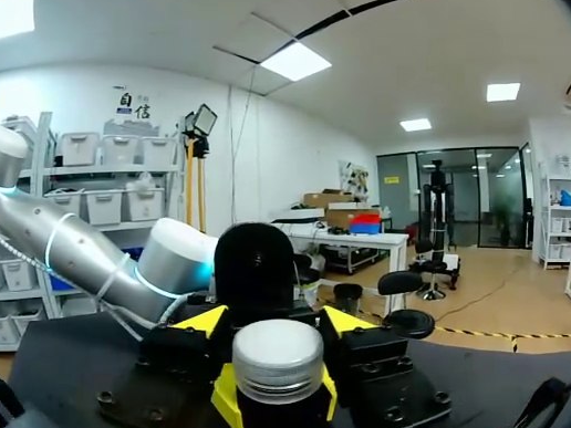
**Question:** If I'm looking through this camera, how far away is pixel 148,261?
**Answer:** about 28.5 centimetres

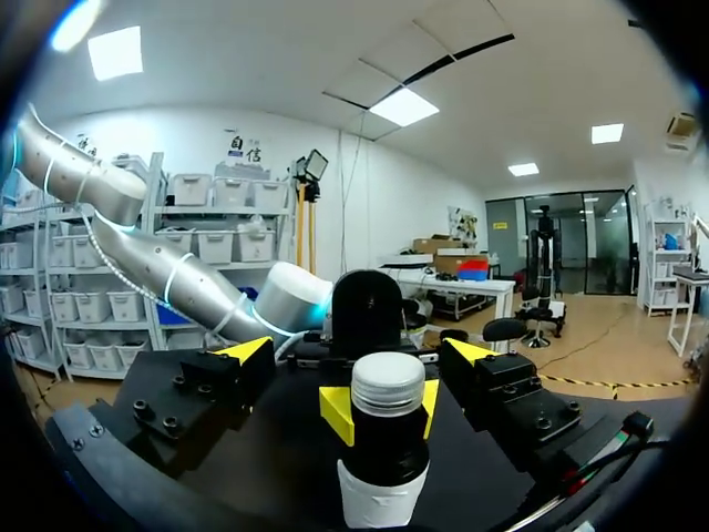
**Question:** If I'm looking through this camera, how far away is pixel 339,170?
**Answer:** about 246.3 centimetres

